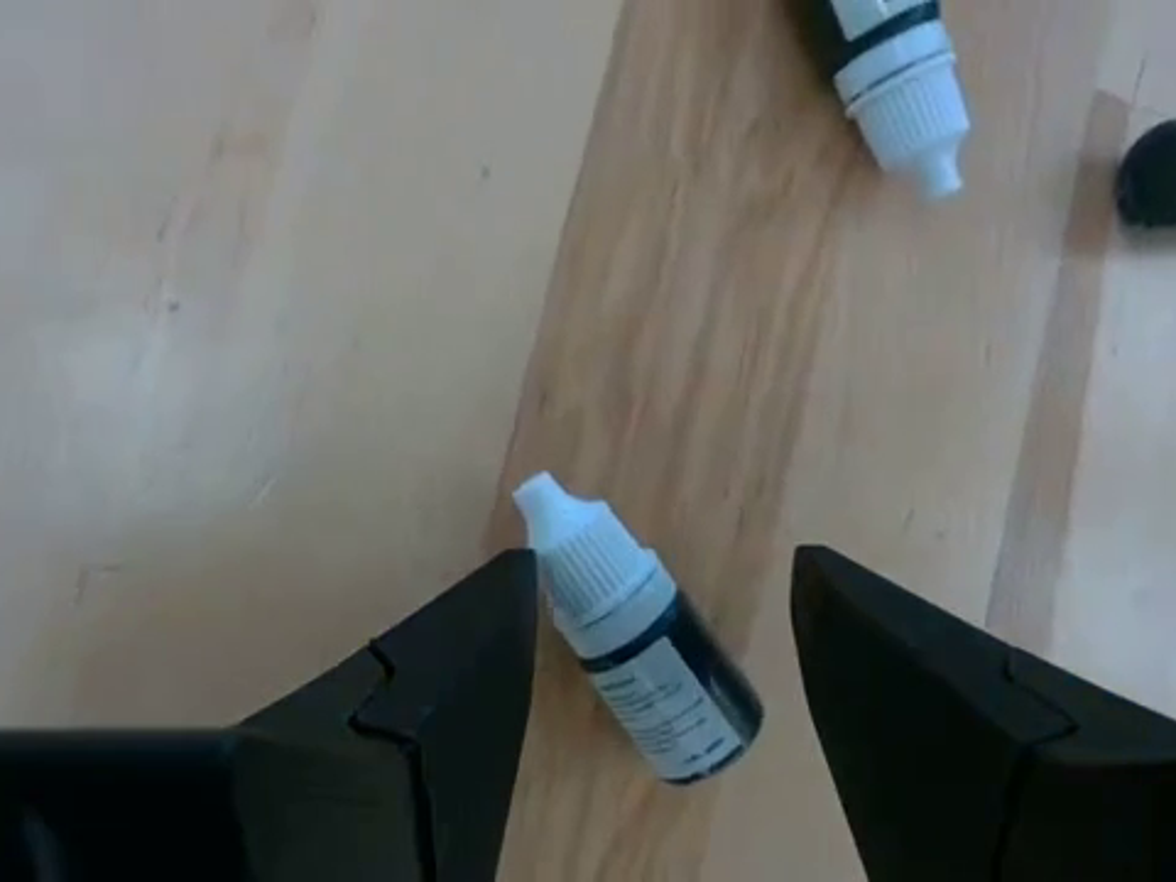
object width the small dark food coloring bottle at (677, 694) = 1.7 cm
the small dark food coloring bottle at (677, 694) span = 4.8 cm
depth at the white cap at (596, 562) = 10.8 cm
the small dark food coloring bottle at (677, 694) camera depth = 10.8 cm
